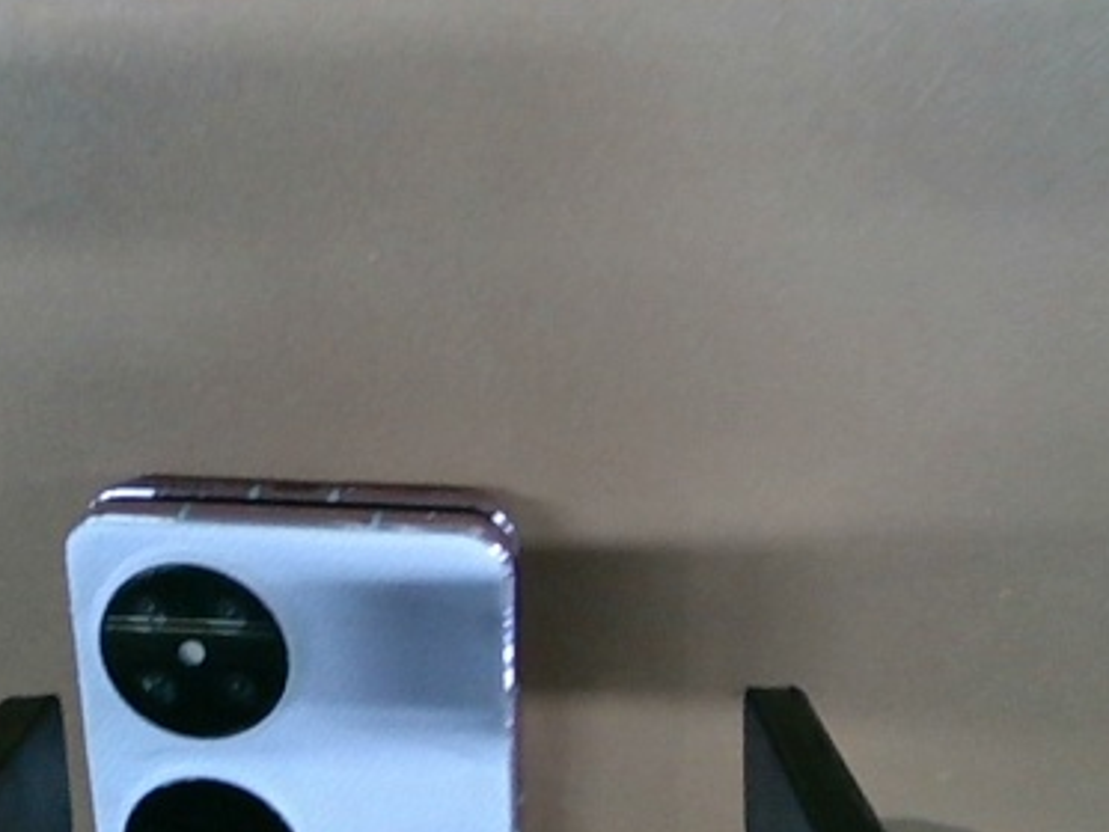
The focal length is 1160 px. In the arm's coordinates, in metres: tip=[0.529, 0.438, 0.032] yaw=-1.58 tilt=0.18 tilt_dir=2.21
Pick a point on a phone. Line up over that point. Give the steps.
Phone: pixel (292, 646)
Spot straight below the gripper: (430, 643)
Gap right in the image ≈ -0.023 m
Gap up in the image ≈ -0.002 m
Image right, in the arm's axes = (cos(yaw), sin(yaw)) = (cos(-1.58), sin(-1.58)) = (-0.009, -1.000)
Image up, in the arm's axes = (-sin(yaw), cos(yaw)) = (1.000, -0.009)
Move = gap right * image right + gap up * image up = -0.023 * (-0.009, -1.000) + (-0.002) * (1.000, -0.009) = (-0.002, 0.023) m
New position = tip + move = (0.529, 0.438) + (-0.002, 0.023) = (0.527, 0.461) m
Length of the move = sqrt((-0.002)^2 + 0.023^2) = 0.023 m
Lined up to begin with (within 0.02 m)? 0.023 >= 0.02, so no
